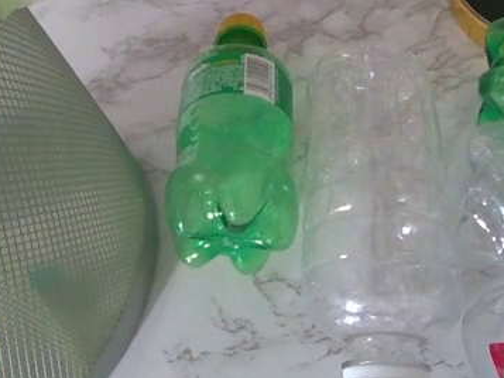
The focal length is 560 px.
### To swap the green bottle near (232, 155) and the white-cap bottle near (373, 226), which way should someone at the camera slide the green bottle near (232, 155), left or right?
right

### If a finger tracing straight across the picture must touch the green bottle near (232, 155) before the white-cap bottle near (373, 226), does it start from the left or right?
left

